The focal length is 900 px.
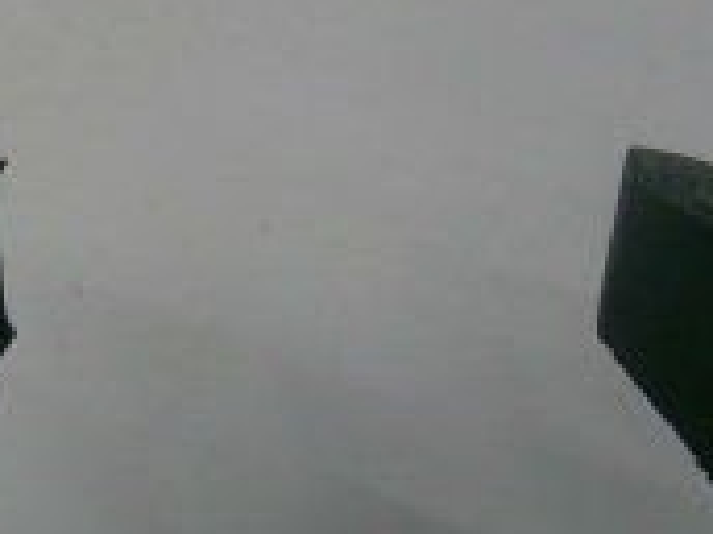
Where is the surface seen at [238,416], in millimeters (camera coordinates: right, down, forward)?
(-19, 23, 143)

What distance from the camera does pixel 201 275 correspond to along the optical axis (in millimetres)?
158

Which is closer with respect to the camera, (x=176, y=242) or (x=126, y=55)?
(x=176, y=242)

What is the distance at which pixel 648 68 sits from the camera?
0.617 ft

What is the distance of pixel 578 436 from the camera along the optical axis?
14.1 centimetres

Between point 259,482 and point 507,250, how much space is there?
5.9 cm

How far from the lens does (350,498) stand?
5.33 inches

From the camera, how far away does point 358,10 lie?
20.1cm

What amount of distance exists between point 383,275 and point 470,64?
0.187 ft

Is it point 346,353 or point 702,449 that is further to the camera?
point 346,353

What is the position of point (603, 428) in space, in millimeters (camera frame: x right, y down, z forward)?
(36, 23, 142)

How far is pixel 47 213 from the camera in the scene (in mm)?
167

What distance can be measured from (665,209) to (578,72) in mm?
103

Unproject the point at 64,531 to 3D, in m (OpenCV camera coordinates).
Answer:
(-0.043, 0.039, 0.132)

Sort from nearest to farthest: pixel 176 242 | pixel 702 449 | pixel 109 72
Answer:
pixel 702 449 < pixel 176 242 < pixel 109 72

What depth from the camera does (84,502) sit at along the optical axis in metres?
0.134

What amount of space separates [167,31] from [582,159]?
94 mm

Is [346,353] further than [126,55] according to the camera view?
No

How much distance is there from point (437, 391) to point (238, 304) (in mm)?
36

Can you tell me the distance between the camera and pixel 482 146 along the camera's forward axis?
0.175 meters

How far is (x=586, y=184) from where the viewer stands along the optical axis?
0.170 metres

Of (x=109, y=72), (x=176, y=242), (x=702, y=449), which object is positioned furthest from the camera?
(x=109, y=72)

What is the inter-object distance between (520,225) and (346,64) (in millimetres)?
54
